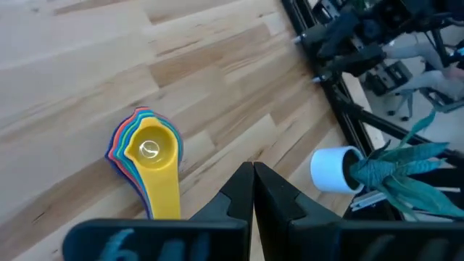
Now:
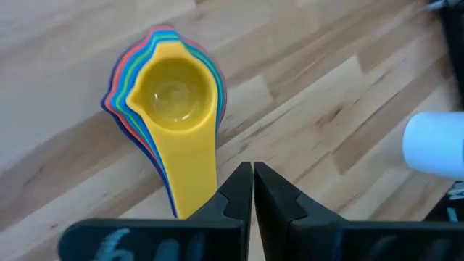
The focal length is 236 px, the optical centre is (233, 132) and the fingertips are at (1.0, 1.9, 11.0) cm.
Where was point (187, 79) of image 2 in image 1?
[158, 137]
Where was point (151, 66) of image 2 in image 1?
[138, 131]
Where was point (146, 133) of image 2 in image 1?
[135, 172]
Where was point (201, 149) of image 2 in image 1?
[170, 180]
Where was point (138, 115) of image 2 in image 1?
[131, 161]
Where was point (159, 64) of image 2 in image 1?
[143, 130]
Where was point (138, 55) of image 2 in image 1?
[129, 125]
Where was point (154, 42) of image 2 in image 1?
[140, 118]
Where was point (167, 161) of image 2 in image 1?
[149, 189]
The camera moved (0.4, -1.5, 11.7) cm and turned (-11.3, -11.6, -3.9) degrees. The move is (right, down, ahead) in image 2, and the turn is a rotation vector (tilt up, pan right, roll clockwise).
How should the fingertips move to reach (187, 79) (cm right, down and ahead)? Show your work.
Same point in image 1: (158, 137)
Lens distortion: small
With the camera's turn undone = (158, 137) rotated by (11.3, 11.6, 3.9) degrees = (209, 87)
Disparity in x = 209 − 187 = 22 px
Pixels from centre = 209 − 233 = -24 px
Depth = (focal length × move right − pixels from centre × move ahead) ÷ disparity = (236 × 0.4 − (-24) × 11.7) ÷ 22 = (94.4 − (-280.8)) ÷ 22 = 375.2 ÷ 22 = 17.1 cm
Right of the camera = (x − centre x) × depth ÷ focal length = (187 − 233) × 17.1 ÷ 236 = -3.3 cm
Down from the camera = (y − centre y) × depth ÷ focal length = (79 − 132) × 17.1 ÷ 236 = -3.8 cm
From the fingertips = (right, down, depth) − fingertips = (-3.3, -3.8, 17.1) − (1.0, 1.9, 11.0) = (-4.3, -5.7, 6.1) cm
Would closing now pinch that exact spot? no
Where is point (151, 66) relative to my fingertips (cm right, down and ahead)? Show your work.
Same point in image 1: (138, 131)
Lens distortion: small
With the camera's turn undone = (138, 131) rotated by (11.3, 11.6, 3.9) degrees = (190, 80)
Disparity in x = 190 − 151 = 39 px
Pixels from centre = 190 − 233 = -43 px
Depth = (focal length × move right − pixels from centre × move ahead) ÷ disparity = (236 × 0.4 − (-43) × 11.7) ÷ 39 = (94.4 − (-503.1)) ÷ 39 = 597.5 ÷ 39 = 15.3 cm
Right of the camera = (x − centre x) × depth ÷ focal length = (151 − 233) × 15.3 ÷ 236 = -5.3 cm
Down from the camera = (y − centre y) × depth ÷ focal length = (66 − 132) × 15.3 ÷ 236 = -4.3 cm
From the fingertips = (right, down, depth) − fingertips = (-5.3, -4.3, 15.3) − (1.0, 1.9, 11.0) = (-6.3, -6.2, 4.3) cm
Would closing now pinch that exact spot? no
